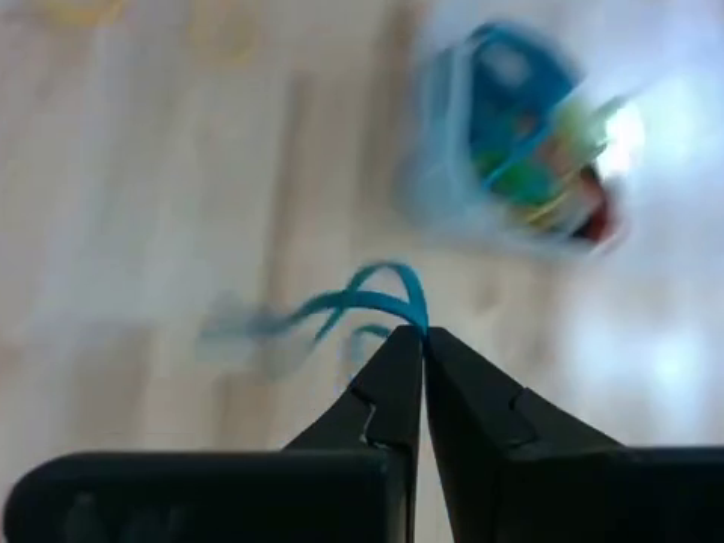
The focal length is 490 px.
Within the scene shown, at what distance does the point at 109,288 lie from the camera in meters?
0.21

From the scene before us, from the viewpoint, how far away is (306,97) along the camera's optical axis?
25.4 cm

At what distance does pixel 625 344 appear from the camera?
310 millimetres

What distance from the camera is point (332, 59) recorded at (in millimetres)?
261

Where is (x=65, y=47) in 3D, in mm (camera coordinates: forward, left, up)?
(217, 128, 97)

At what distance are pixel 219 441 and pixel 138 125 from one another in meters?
0.14

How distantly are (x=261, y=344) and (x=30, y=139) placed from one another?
129 millimetres

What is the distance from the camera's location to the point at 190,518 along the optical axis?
35 millimetres

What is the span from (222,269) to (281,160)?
61mm

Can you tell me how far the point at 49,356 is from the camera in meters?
0.20

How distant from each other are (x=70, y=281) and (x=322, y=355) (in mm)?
113

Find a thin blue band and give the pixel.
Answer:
[356,302]

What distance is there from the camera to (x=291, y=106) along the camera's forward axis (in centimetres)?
25.0

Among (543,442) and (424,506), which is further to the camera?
(424,506)

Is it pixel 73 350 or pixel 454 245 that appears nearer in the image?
pixel 73 350

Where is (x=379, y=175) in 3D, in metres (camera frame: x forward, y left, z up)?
(0.263, -0.010, 0.051)

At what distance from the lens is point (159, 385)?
0.703 ft

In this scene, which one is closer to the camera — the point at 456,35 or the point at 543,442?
the point at 543,442
